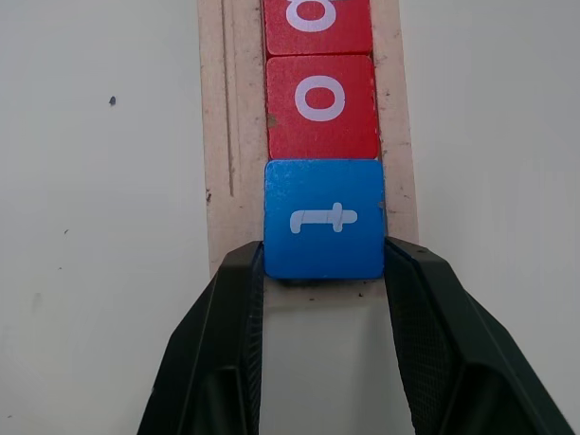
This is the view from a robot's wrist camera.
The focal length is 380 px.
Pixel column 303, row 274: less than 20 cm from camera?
Yes.
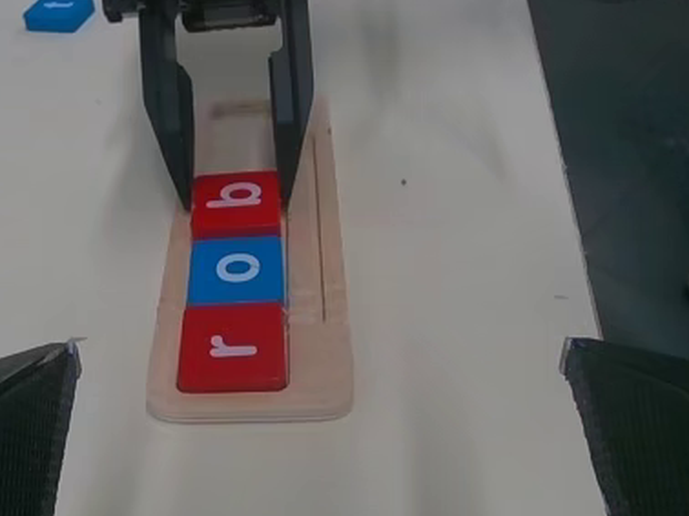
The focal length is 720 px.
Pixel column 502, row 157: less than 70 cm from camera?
Yes.
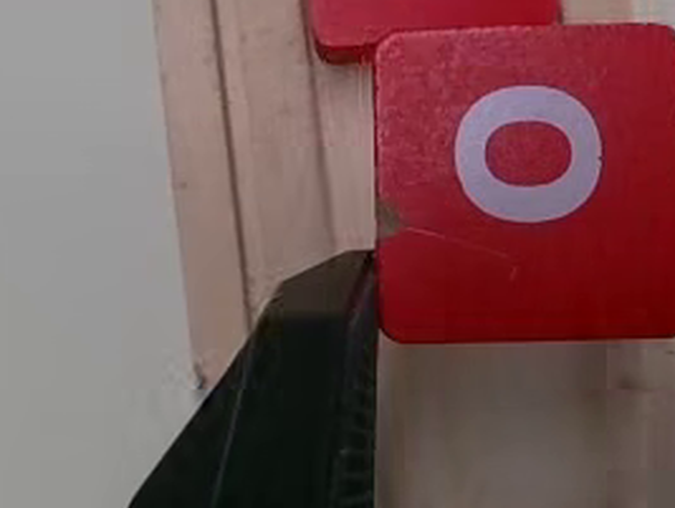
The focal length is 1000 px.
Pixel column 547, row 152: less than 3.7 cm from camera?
No.
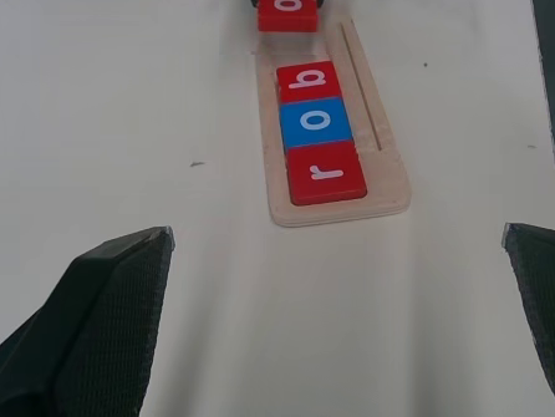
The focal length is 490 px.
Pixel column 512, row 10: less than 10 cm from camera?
No.
